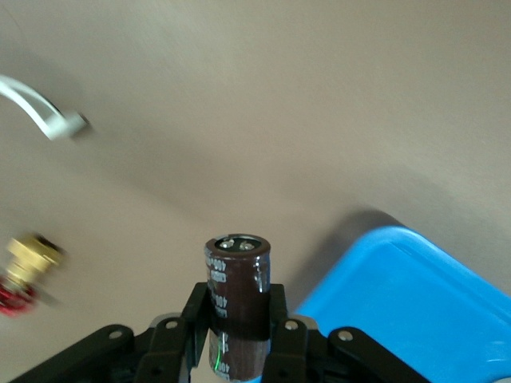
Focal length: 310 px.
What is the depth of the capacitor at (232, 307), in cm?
13.5
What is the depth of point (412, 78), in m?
0.253
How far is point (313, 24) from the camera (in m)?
0.250
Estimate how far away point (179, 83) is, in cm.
27.1
